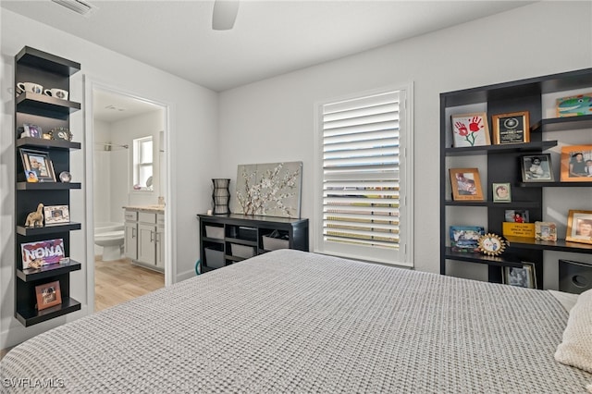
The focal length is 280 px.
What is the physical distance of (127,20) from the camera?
2277 millimetres

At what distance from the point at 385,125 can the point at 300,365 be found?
2.39 metres

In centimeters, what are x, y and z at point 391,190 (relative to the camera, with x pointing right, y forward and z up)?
(92, 268, 6)

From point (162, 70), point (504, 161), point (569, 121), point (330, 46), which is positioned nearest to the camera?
point (569, 121)

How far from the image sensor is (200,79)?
3.50 m

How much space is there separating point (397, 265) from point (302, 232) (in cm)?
104

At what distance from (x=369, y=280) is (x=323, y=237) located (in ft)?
5.12

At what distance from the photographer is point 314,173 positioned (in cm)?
311

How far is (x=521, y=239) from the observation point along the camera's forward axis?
6.75 ft

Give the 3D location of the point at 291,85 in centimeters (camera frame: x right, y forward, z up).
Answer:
(-5, 329, 132)

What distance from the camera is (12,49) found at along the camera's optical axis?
7.14 feet

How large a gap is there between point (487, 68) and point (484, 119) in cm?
43

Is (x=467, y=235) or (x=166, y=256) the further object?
(x=166, y=256)

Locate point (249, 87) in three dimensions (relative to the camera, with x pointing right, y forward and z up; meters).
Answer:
(-0.62, 3.67, 1.45)

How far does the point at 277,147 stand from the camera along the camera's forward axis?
342 centimetres

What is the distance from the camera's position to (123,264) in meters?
4.48

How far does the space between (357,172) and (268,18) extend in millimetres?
1582

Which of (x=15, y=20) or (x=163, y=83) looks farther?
(x=163, y=83)

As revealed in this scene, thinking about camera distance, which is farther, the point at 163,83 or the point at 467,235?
the point at 163,83

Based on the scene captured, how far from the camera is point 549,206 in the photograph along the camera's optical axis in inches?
80.0

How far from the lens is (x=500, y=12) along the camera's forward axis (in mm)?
2180

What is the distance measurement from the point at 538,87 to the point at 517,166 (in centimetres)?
57

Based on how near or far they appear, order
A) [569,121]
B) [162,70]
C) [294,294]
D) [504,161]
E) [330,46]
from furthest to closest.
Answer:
[162,70]
[330,46]
[504,161]
[569,121]
[294,294]
